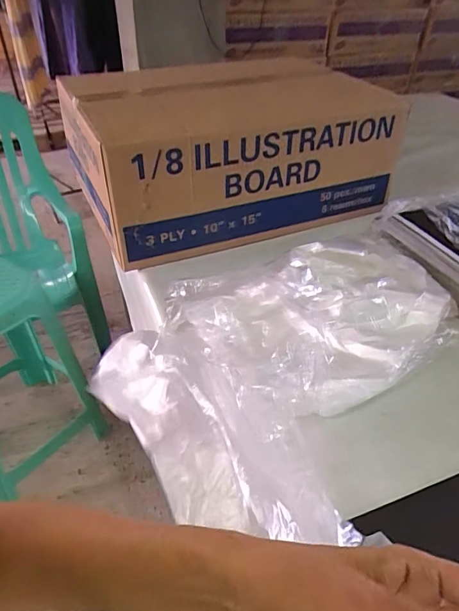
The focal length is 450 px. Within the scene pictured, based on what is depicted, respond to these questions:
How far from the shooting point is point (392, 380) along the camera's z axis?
521mm

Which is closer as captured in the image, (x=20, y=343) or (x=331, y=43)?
(x=20, y=343)

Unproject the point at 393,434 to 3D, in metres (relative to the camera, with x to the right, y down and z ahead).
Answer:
(0.177, 0.139, 0.488)

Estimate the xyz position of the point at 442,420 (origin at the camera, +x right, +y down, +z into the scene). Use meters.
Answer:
(0.233, 0.126, 0.497)

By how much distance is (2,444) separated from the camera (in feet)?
4.981

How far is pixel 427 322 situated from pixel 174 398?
391 mm

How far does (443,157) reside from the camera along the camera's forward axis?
4.137ft

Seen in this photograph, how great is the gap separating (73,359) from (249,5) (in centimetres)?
125.2

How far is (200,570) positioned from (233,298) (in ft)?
1.343

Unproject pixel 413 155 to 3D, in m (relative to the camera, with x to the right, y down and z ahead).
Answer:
(0.473, -0.387, 1.168)

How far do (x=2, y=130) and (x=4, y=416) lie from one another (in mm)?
1076

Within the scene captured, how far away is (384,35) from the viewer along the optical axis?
1.798m

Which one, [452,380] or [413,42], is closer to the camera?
[452,380]

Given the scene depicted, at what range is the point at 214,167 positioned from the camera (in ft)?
2.225

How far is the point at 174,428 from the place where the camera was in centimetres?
33.7

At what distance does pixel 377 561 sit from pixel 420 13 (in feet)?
6.845

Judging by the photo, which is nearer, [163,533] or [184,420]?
[163,533]

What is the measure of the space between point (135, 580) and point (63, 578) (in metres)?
0.058

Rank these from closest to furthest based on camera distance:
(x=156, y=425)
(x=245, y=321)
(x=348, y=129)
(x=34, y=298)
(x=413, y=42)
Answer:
(x=156, y=425) → (x=245, y=321) → (x=348, y=129) → (x=34, y=298) → (x=413, y=42)

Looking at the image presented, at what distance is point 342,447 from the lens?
46.8 cm

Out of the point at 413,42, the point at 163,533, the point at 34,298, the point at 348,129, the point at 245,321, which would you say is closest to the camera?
the point at 163,533

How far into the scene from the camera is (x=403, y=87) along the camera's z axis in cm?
197.6

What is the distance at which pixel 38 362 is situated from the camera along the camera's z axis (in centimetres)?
157.6
